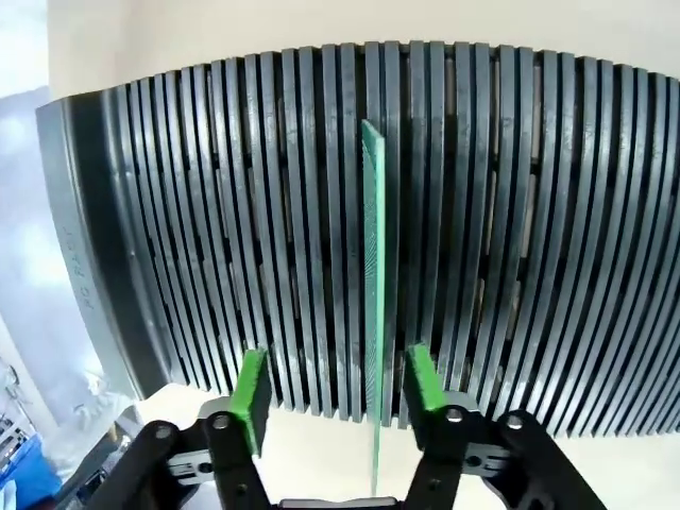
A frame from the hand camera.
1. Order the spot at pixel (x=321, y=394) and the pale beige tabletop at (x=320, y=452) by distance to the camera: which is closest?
It looks like the spot at pixel (x=321, y=394) is nearer.
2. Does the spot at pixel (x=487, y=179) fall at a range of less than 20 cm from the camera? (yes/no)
Yes.
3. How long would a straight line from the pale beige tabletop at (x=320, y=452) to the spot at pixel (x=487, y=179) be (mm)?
Somewhere around 203 mm.
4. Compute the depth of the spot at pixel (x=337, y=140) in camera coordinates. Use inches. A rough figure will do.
5 in, roughly.
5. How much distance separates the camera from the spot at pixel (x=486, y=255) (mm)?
That's 149 mm.
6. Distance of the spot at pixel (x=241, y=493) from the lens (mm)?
Its depth is about 76 mm.
